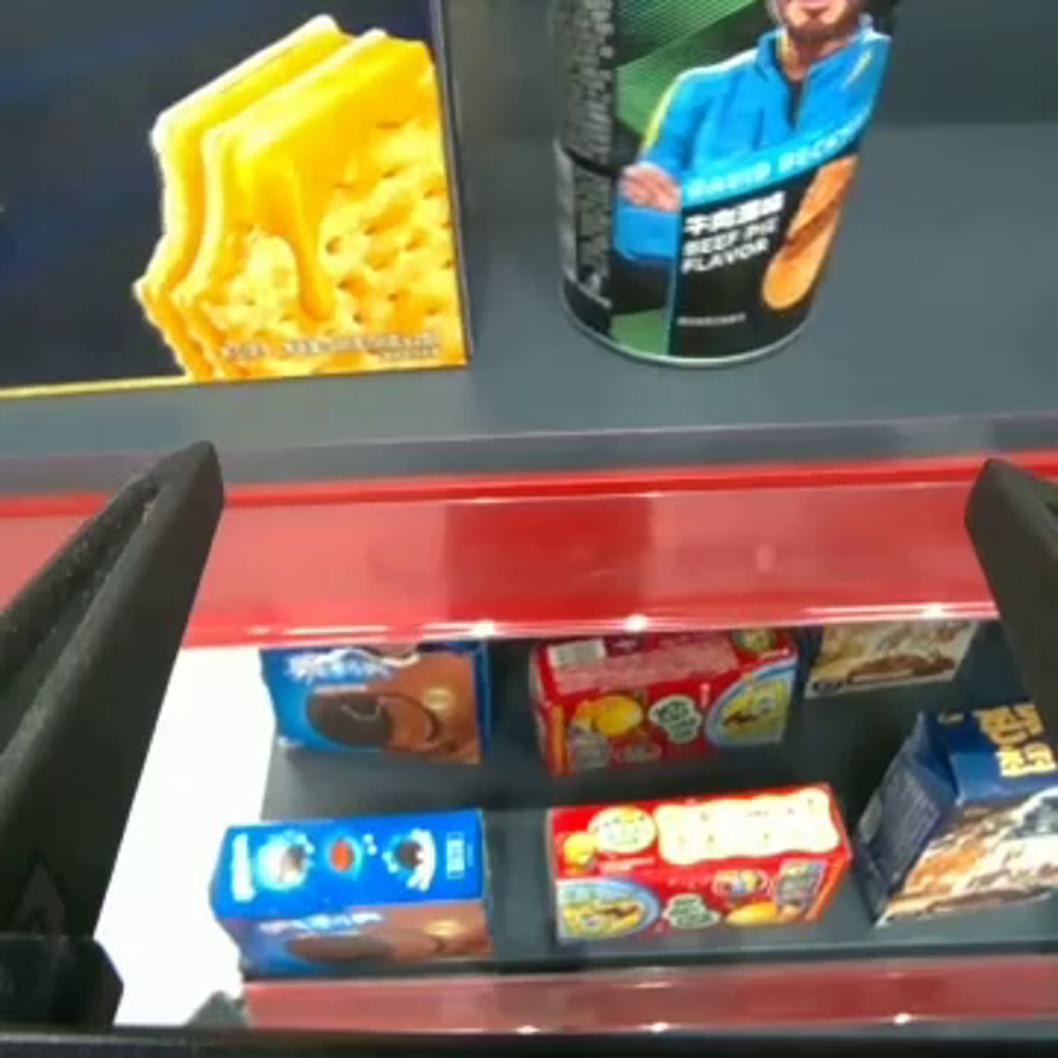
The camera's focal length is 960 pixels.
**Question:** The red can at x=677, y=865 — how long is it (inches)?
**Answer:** Approximately 6.3 in

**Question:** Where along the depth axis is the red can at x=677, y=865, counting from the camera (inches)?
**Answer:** Approximately 20.3 in

